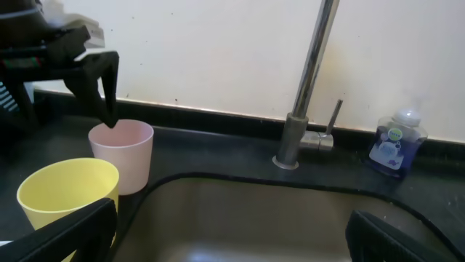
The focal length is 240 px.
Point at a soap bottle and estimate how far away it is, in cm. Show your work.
Pixel: (401, 137)
Edge pixels: (380, 170), (412, 110)
Apparent size = sqrt((412 - 380)^2 + (170 - 110)^2) = 68 px
True size ≈ 12.5 cm
Depth = focal length * true size / apparent size = 240 * 12.5 / 68 = 44.1 cm
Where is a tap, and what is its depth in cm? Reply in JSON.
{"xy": [298, 138], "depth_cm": 41.2}
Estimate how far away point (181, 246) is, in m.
0.419
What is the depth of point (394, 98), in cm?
50.2
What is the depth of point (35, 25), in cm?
19.8
